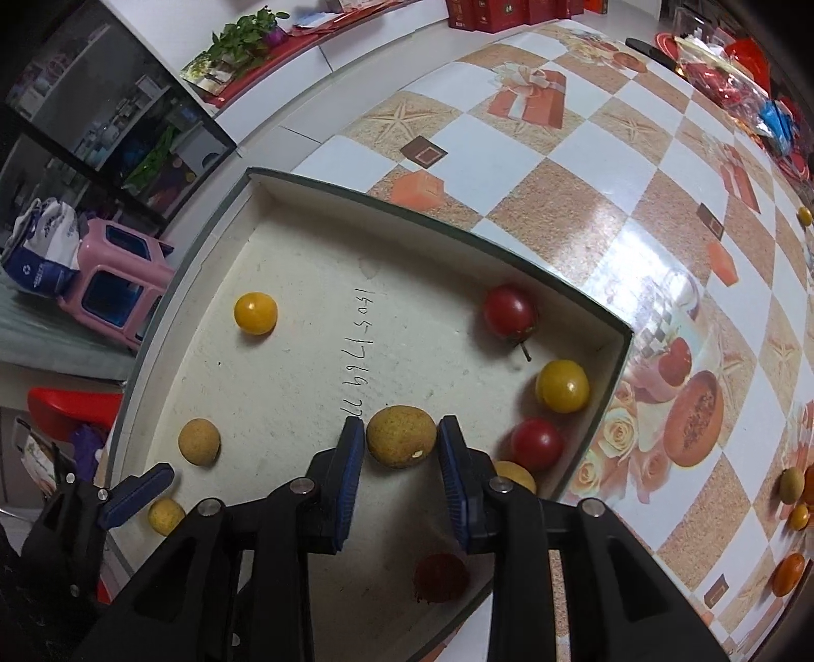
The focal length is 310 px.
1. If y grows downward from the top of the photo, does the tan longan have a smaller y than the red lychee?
Yes
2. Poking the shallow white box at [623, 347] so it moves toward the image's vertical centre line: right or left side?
Right
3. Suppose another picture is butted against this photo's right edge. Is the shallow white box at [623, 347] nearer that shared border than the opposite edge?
Yes
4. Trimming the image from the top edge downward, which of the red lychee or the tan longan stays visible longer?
The red lychee
